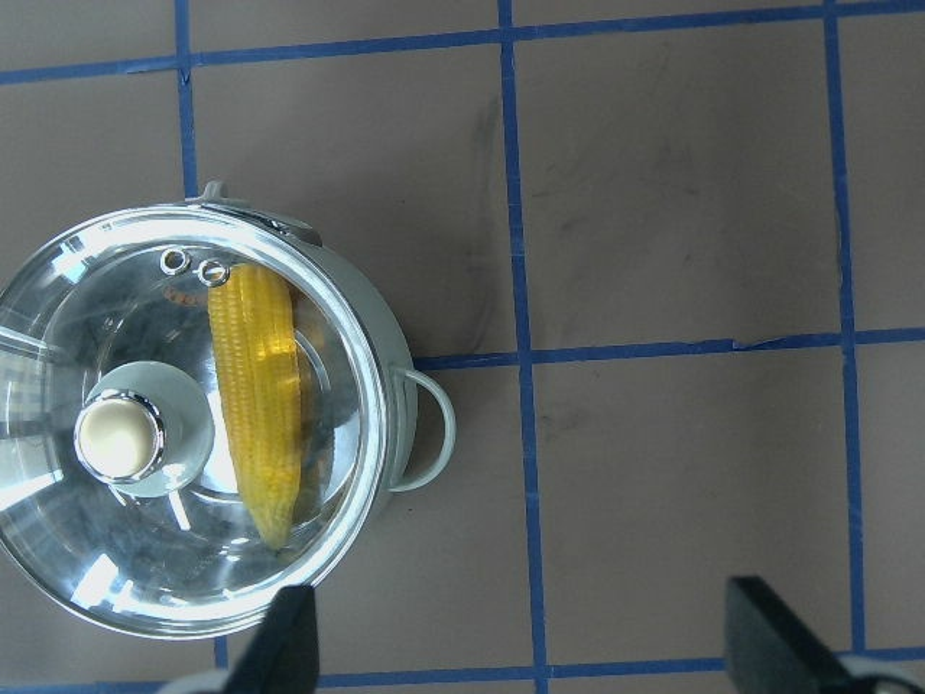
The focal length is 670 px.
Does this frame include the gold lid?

no

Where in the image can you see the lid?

(x=145, y=579)

